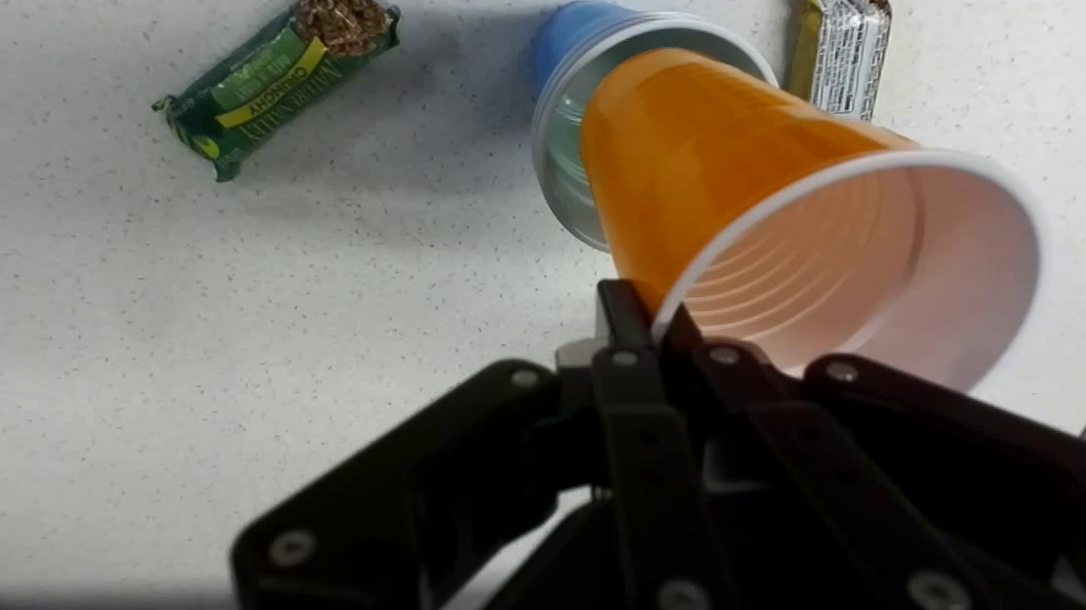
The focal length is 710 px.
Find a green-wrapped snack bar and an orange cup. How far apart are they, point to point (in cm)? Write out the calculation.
Green-wrapped snack bar: at (266, 98), depth ~ 34.4 cm
Orange cup: at (685, 142), depth ~ 17.2 cm
Difference across the image ~ 16.6 cm
Depth difference = 34.4 - 17.2 = 17.2 cm
Total distance = sqrt(difference across the image**2 + depth difference**2) = sqrt(16.6**2 + 17.2**2) = 23.9 cm
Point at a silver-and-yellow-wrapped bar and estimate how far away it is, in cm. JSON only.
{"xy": [841, 46], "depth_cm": 35.6}
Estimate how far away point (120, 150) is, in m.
0.375
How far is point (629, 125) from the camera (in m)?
0.204
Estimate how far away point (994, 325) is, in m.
0.177
